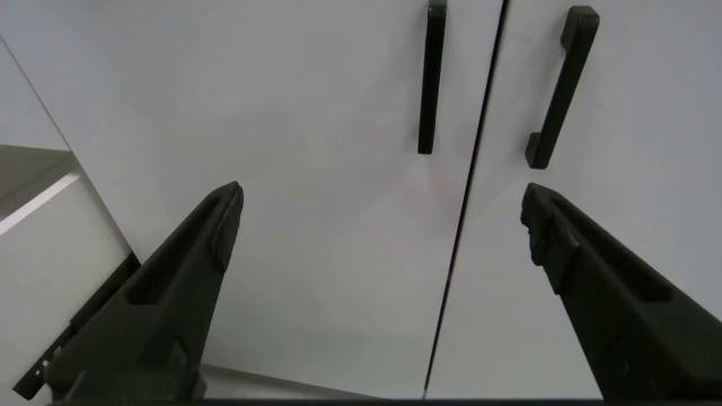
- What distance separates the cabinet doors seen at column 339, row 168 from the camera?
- 12.7 inches
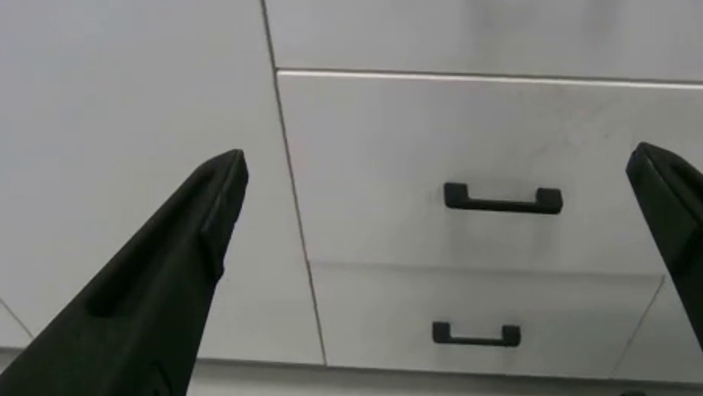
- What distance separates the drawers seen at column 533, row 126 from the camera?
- 15.4 inches
